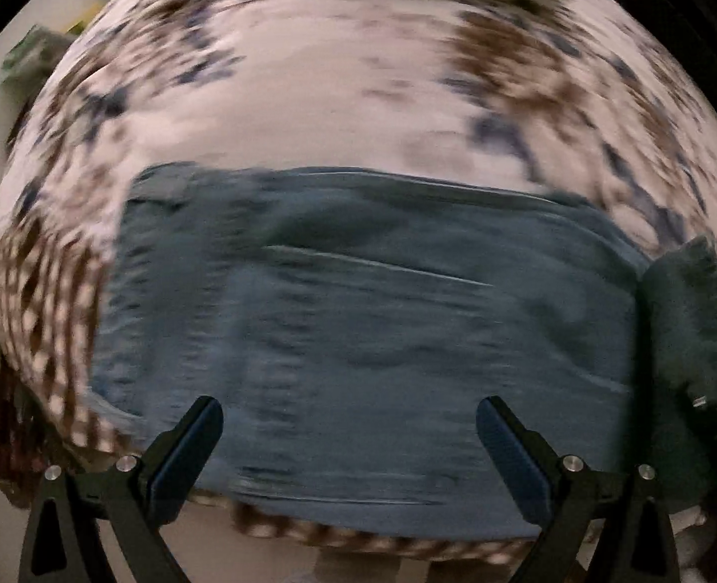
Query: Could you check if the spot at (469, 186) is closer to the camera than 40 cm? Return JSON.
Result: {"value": true}
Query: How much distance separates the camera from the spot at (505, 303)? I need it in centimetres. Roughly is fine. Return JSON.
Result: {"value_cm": 15}
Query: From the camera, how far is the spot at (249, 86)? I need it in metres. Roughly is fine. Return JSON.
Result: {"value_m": 0.18}
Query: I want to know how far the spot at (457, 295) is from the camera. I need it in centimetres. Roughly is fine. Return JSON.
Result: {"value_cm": 16}
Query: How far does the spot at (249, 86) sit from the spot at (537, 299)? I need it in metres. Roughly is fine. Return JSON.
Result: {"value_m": 0.24}
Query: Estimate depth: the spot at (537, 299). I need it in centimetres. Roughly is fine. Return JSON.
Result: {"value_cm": 15}
